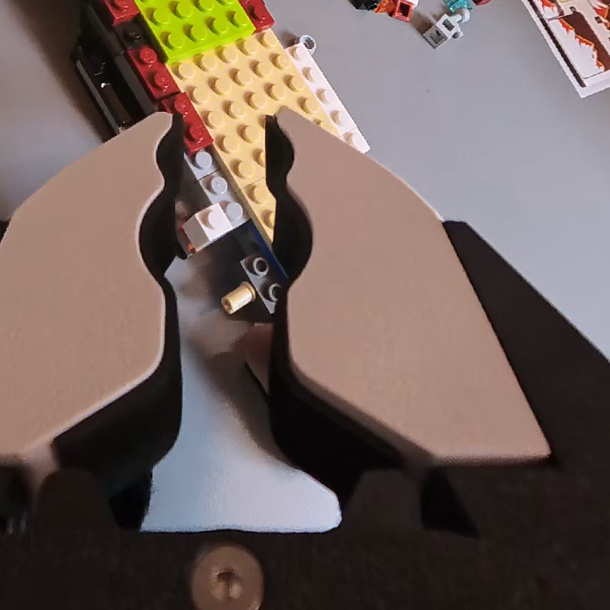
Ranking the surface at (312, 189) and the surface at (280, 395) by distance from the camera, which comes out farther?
the surface at (312, 189)
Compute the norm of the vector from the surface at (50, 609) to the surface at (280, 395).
34 mm
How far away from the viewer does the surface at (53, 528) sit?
61 mm
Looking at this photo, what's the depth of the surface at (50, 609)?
53 mm
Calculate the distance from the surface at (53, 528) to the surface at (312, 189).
62 mm
